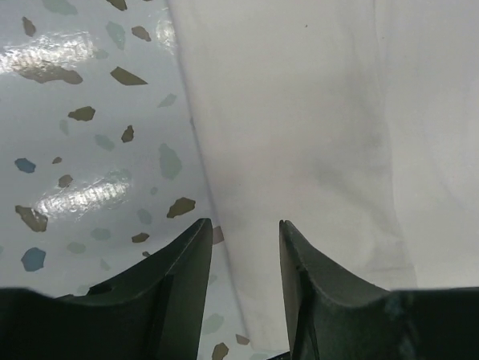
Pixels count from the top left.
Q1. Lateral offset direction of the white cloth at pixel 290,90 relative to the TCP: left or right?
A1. right

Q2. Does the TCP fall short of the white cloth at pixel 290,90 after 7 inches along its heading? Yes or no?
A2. no

